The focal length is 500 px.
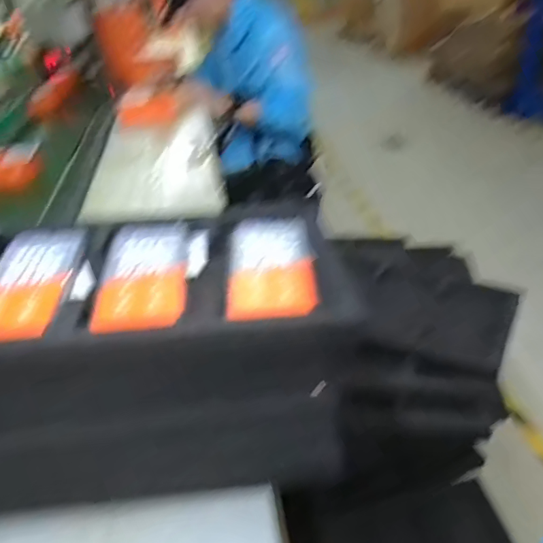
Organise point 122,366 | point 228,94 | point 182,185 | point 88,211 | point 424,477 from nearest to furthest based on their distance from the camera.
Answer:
point 122,366, point 424,477, point 88,211, point 182,185, point 228,94

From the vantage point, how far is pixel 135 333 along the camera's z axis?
420mm

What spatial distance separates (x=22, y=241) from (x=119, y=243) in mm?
96

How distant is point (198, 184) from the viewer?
4.227ft

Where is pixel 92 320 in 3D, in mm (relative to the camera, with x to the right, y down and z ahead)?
(-152, 42, 425)

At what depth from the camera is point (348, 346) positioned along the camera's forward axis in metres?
0.45

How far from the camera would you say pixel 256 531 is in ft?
1.59

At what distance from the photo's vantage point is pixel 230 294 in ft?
1.48

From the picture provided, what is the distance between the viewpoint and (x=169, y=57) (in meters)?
1.94

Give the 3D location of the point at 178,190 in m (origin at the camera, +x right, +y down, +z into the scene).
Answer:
(-0.238, -0.208, 1.276)

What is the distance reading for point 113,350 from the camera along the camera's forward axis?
1.391ft

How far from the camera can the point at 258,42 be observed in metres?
1.59

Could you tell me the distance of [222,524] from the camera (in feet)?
1.62

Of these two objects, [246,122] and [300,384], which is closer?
[300,384]

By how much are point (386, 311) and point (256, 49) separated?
44.01 inches

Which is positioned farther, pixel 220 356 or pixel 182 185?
pixel 182 185

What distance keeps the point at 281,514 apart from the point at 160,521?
0.12 metres

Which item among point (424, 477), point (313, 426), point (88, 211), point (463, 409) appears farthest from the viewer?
point (88, 211)

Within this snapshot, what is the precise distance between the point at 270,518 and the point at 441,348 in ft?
1.33

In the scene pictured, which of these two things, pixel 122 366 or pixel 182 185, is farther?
pixel 182 185

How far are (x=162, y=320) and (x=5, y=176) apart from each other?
3.626 feet

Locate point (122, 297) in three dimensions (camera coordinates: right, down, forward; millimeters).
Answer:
(-135, 24, 453)

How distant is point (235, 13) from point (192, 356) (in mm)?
1604
